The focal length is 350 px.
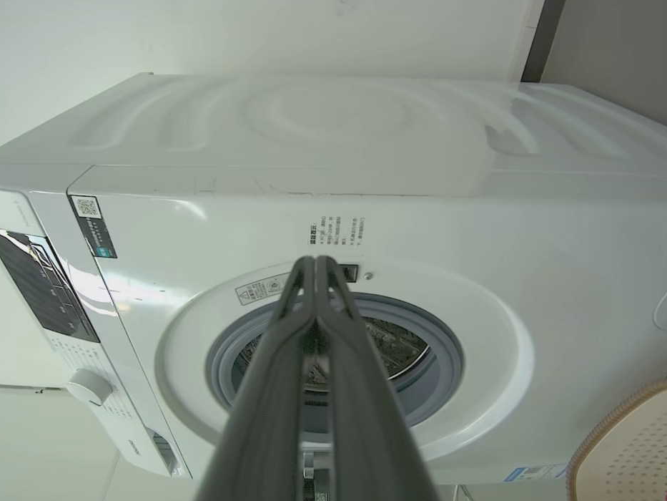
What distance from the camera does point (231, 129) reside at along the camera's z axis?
0.409 metres

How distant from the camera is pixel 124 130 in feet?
1.243

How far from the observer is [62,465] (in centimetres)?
106.6

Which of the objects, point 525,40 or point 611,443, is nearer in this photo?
point 611,443

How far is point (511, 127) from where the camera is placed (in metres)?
0.468

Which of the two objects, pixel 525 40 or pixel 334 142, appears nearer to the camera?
pixel 334 142

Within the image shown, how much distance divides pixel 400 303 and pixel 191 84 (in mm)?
517

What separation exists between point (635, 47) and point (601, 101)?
8.8 cm

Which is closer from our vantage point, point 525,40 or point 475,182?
point 475,182

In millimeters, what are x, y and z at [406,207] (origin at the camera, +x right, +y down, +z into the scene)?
(60, -37, 300)

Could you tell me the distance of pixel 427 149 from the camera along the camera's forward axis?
0.385m

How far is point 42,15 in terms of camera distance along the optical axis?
0.644 m

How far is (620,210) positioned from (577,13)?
1.988 ft

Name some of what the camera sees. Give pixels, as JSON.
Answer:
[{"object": "porthole", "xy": [407, 347]}]

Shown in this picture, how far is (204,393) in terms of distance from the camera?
0.489 meters

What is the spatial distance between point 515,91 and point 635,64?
6.94 inches

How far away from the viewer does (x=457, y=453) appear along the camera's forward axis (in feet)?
1.926

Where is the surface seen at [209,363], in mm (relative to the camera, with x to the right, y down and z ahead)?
(-161, 146, 448)
